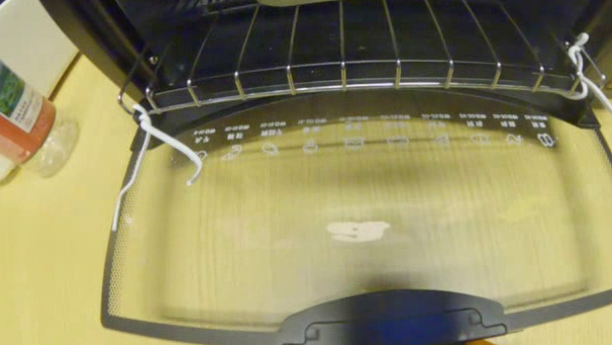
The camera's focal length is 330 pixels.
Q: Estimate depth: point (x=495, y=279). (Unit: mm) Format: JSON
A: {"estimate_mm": 127}
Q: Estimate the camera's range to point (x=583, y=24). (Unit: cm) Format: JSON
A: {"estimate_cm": 10.7}
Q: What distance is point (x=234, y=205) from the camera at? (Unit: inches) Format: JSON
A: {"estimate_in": 6.7}
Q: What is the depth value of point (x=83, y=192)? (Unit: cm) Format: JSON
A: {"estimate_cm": 20.8}
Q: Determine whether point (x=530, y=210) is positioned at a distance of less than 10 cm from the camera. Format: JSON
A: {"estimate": false}
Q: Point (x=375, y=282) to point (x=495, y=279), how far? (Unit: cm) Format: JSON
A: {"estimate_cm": 6.0}
